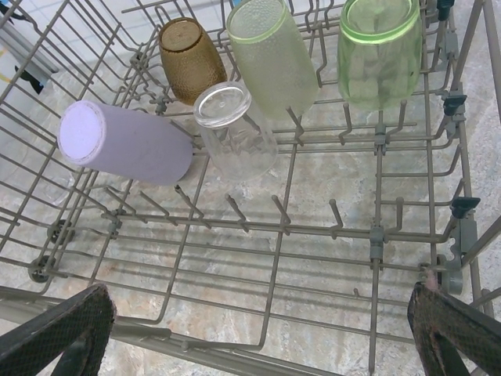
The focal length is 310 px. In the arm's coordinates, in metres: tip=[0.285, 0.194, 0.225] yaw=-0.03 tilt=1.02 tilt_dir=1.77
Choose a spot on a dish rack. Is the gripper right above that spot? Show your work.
Dish rack: at (334, 236)
Spot straight below the gripper: (341, 341)
Gap right in the image ≈ 0.010 m, after correcting for the viewing angle (in raw pixels, the point is left of the landing spot)
Gap up in the image ≈ 0.082 m
Image right, in the arm's axes = (cos(yaw), sin(yaw)) = (cos(-0.03), sin(-0.03)) = (1.000, -0.030)
Image up, in the arm's axes = (-sin(yaw), cos(yaw)) = (0.030, 1.000)
Move = gap right × image right + gap up × image up = 0.010 × (1.000, -0.030) + 0.082 × (0.030, 1.000) = (0.012, 0.082) m
Target = tip + move = (0.285, 0.194) + (0.012, 0.082) = (0.297, 0.276) m
Distance to move = √(0.012² + 0.082²) = 0.083 m
Lined up (within 0.02 m)? 0.083 ≥ 0.02, so no
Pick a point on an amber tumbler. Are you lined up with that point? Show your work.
Amber tumbler: at (192, 63)
Spot straight below the gripper: (341, 341)
Gap right in the image ≈ -0.109 m
Gap up in the image ≈ 0.268 m
Image right, in the arm's axes = (cos(yaw), sin(yaw)) = (cos(-0.03), sin(-0.03)) = (1.000, -0.030)
Image up, in the arm's axes = (-sin(yaw), cos(yaw)) = (0.030, 1.000)
Move = gap right × image right + gap up × image up = -0.109 × (1.000, -0.030) + 0.268 × (0.030, 1.000) = (-0.101, 0.271) m
Target = tip + move = (0.285, 0.194) + (-0.101, 0.271) = (0.184, 0.465) m
Distance to move = √((-0.101)² + 0.271²) = 0.289 m
Lined up (within 0.02 m)? 0.289 ≥ 0.02, so no
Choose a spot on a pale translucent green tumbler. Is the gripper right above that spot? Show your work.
Pale translucent green tumbler: at (380, 45)
Spot straight below the gripper: (341, 341)
Gap right in the image ≈ 0.074 m
Gap up in the image ≈ 0.212 m
Image right, in the arm's axes = (cos(yaw), sin(yaw)) = (cos(-0.03), sin(-0.03)) = (1.000, -0.030)
Image up, in the arm's axes = (-sin(yaw), cos(yaw)) = (0.030, 1.000)
Move = gap right × image right + gap up × image up = 0.074 × (1.000, -0.030) + 0.212 × (0.030, 1.000) = (0.080, 0.210) m
Target = tip + move = (0.285, 0.194) + (0.080, 0.210) = (0.365, 0.404) m
Distance to move = √(0.080² + 0.210²) = 0.225 m
Lined up (within 0.02 m)? 0.225 ≥ 0.02, so no
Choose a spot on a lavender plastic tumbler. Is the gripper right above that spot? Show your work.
Lavender plastic tumbler: at (136, 145)
Spot straight below the gripper: (341, 341)
Gap right in the image ≈ -0.161 m
Gap up in the image ≈ 0.170 m
Image right, in the arm's axes = (cos(yaw), sin(yaw)) = (cos(-0.03), sin(-0.03)) = (1.000, -0.030)
Image up, in the arm's axes = (-sin(yaw), cos(yaw)) = (0.030, 1.000)
Move = gap right × image right + gap up × image up = -0.161 × (1.000, -0.030) + 0.170 × (0.030, 1.000) = (-0.156, 0.175) m
Target = tip + move = (0.285, 0.194) + (-0.156, 0.175) = (0.129, 0.369) m
Distance to move = √((-0.156)² + 0.175²) = 0.234 m
Lined up (within 0.02 m)? 0.234 ≥ 0.02, so no
